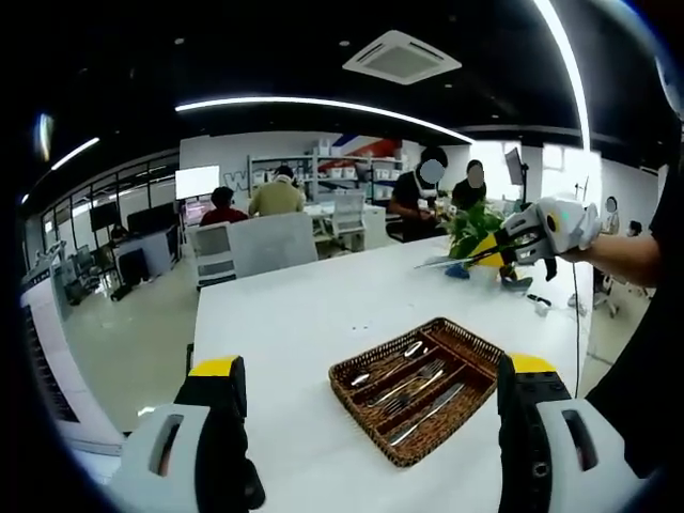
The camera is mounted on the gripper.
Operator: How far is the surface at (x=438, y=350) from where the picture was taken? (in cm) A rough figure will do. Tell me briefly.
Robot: The surface at (x=438, y=350) sits about 49 cm away.
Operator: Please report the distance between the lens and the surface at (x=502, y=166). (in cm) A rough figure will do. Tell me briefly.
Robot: 420 cm, roughly.
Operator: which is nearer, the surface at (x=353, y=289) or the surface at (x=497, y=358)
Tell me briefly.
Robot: The surface at (x=497, y=358), I think.
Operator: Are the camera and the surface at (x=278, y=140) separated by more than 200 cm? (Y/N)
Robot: Y
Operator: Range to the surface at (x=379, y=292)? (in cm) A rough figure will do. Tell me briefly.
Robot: Looks like 84 cm.
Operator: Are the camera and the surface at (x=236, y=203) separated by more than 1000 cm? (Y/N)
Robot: N
